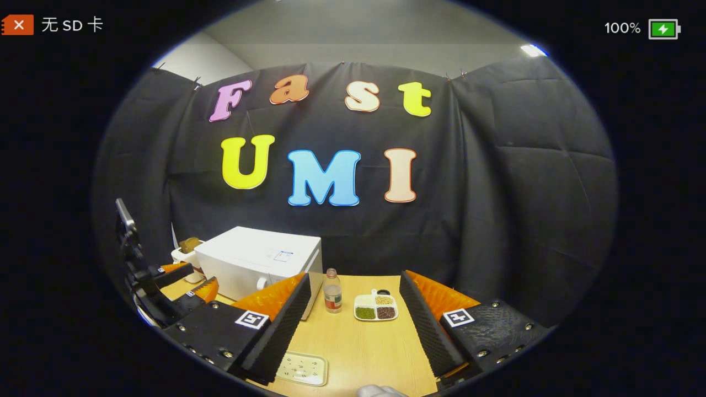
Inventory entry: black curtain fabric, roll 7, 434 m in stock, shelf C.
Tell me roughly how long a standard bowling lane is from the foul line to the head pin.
A standard bowling lane is about 18.3 meters (60 feet) from the foul line to the head pin.

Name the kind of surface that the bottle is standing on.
A light wooden table

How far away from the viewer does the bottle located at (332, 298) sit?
Looks like 0.482m.

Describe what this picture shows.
A fisheye view past two black and orange gripper jaws shows a table with a white box-shaped appliance, a bottle and a divided dish of food, in front of a black curtain with colorful letters spelling "Fast UMI".

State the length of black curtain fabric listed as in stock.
434 m

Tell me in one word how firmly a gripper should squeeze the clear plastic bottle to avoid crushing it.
Gently

